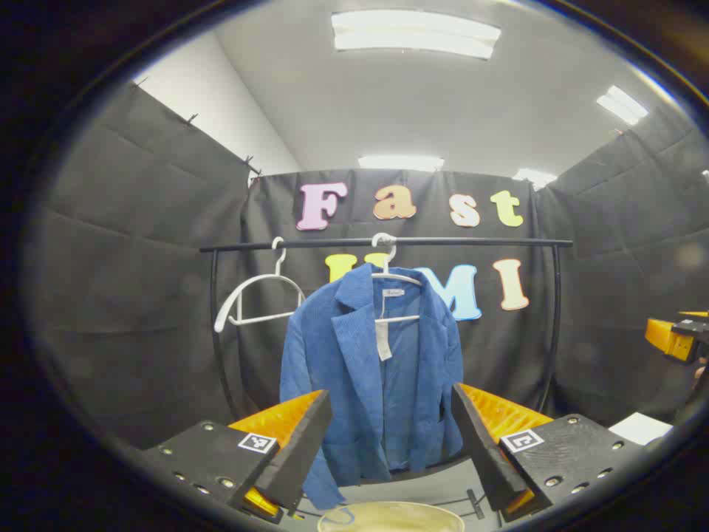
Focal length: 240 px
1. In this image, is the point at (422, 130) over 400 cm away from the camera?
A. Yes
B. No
B
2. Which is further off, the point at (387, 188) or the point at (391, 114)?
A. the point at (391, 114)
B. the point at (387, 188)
A
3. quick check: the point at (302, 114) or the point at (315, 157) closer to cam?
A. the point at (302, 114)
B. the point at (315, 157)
A
